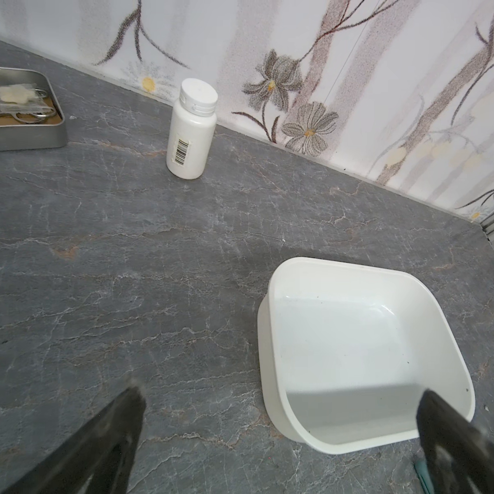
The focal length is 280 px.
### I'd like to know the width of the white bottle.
1.9 inches

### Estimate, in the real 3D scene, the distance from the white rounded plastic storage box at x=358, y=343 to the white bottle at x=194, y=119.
12.6 inches

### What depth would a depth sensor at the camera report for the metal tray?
11.6 inches

